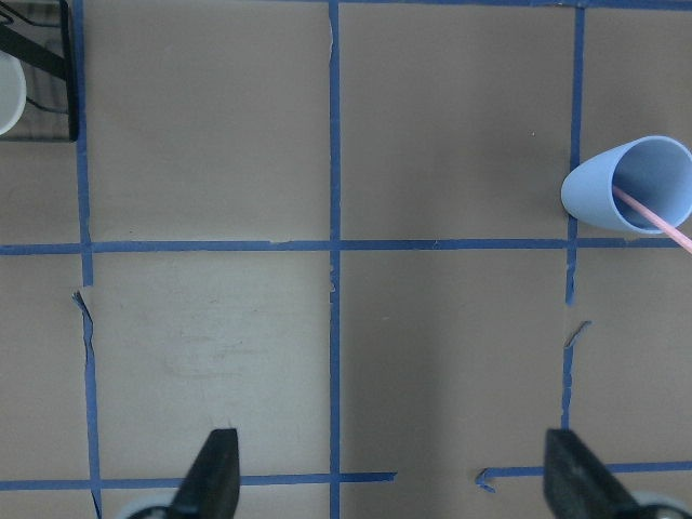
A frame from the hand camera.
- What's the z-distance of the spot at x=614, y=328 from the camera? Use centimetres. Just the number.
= 52.0
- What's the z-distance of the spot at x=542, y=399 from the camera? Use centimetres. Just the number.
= 52.1
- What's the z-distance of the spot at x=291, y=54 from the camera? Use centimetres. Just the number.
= 48.3
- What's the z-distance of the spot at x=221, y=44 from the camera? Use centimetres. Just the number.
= 47.9
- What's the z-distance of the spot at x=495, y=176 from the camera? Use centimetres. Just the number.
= 50.3
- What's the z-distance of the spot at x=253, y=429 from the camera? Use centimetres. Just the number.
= 50.8
